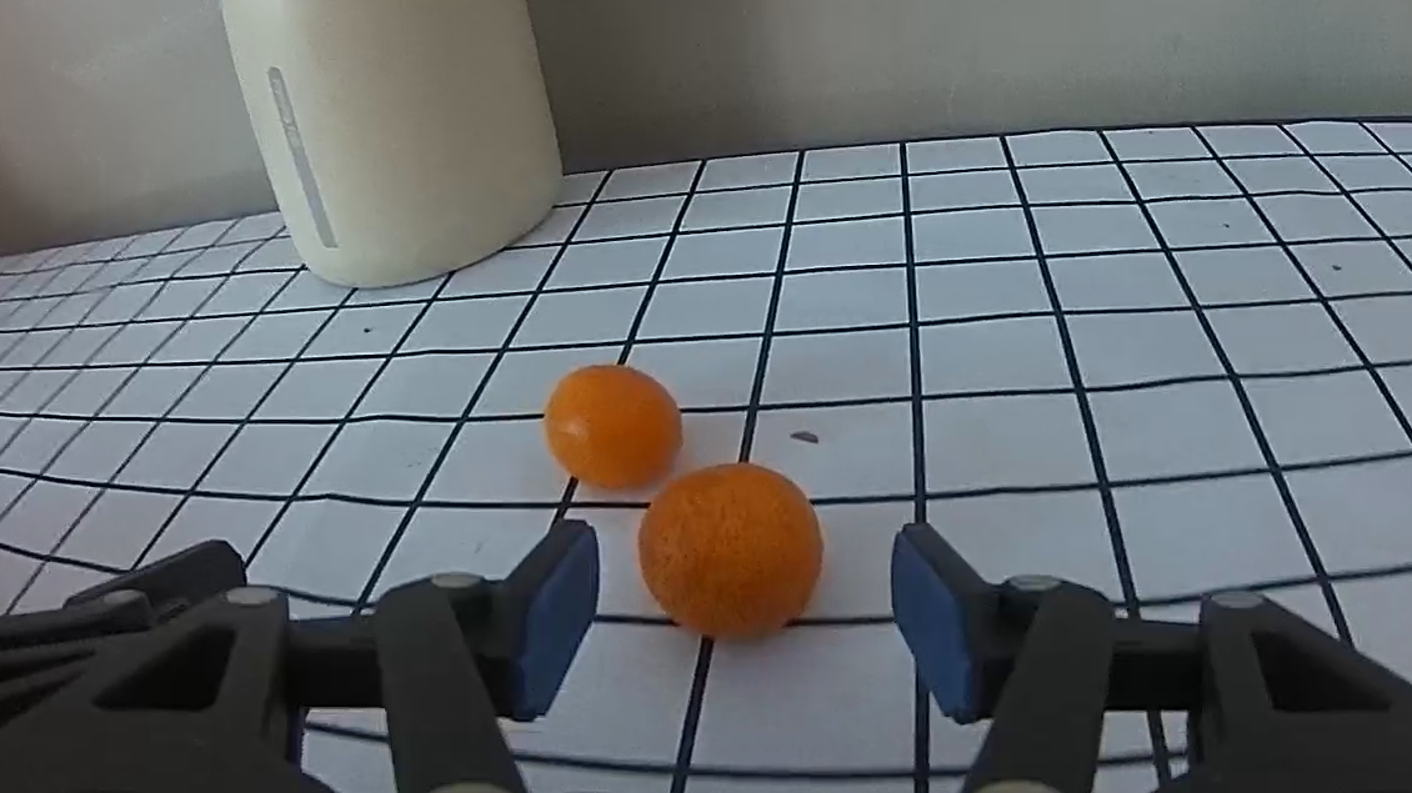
From the image, the width of the small orange at [731, 547] is estimated at 1.5 inches.
